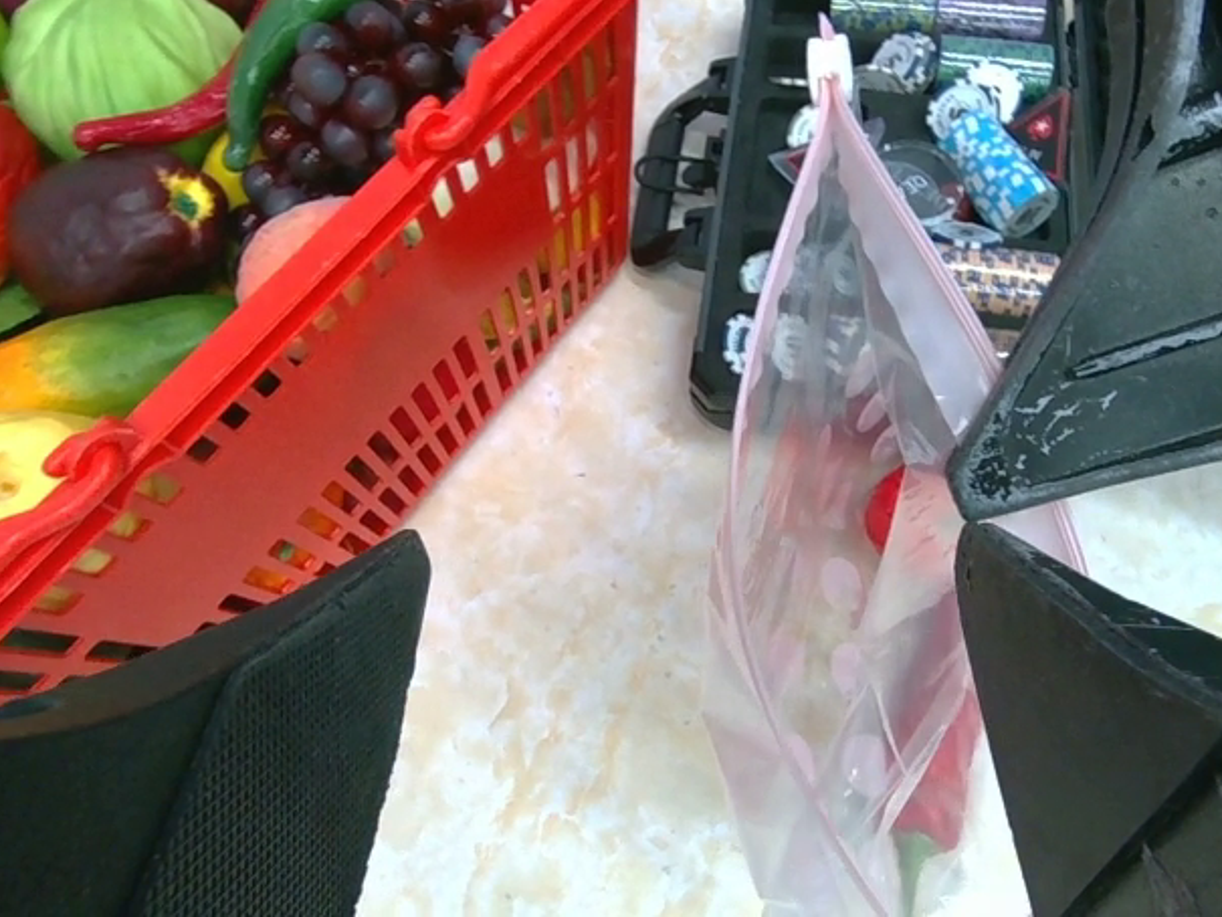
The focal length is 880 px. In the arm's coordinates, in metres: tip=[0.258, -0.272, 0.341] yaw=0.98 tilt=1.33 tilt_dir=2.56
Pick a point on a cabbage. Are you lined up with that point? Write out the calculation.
Cabbage: at (120, 39)
Where the gripper would land if lowered straight down: (732, 756)
Offset right in the image: about -0.251 m
Offset up in the image: about 0.264 m
Image right, in the arm's axes = (cos(yaw), sin(yaw)) = (cos(0.98), sin(0.98)) = (0.557, 0.830)
Image up, in the arm's axes = (-sin(yaw), cos(yaw)) = (-0.830, 0.557)
Move = offset right * image right + offset up * image up = -0.251 * (0.557, 0.830) + 0.264 * (-0.830, 0.557) = (-0.359, -0.061) m
Target = tip + move = (0.258, -0.272) + (-0.359, -0.061) = (-0.101, -0.333) m
Distance to move = sqrt((-0.359)^2 + (-0.061)^2) = 0.364 m
Lined up (within 0.02 m)? 0.364 >= 0.02, so no
